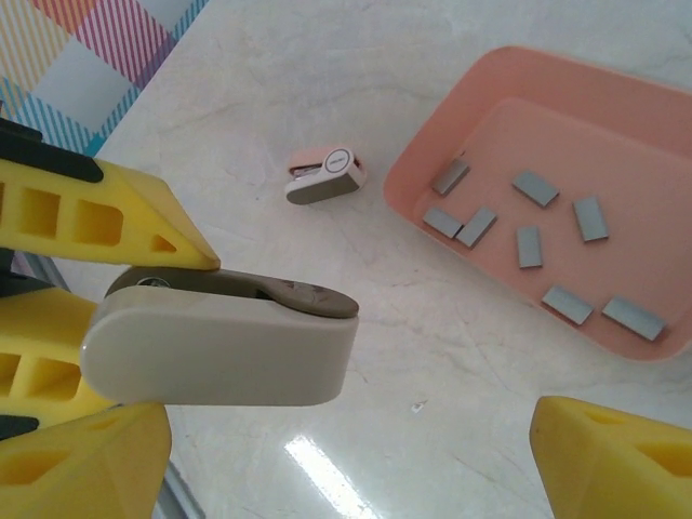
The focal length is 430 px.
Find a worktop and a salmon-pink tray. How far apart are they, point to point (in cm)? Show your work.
Worktop: at (433, 358), depth ≈ 26.9 cm
Salmon-pink tray: at (648, 119), depth ≈ 23.6 cm
Difference in the image plane ≈ 18.1 cm
Depth difference = 26.9 - 23.6 = 3.3 cm
Total distance = √(difference in the image plane² + depth difference²) = √(18.1² + 3.3²) = 18.4 cm
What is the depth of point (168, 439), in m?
0.094
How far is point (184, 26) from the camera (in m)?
0.601
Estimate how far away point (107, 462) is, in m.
0.071
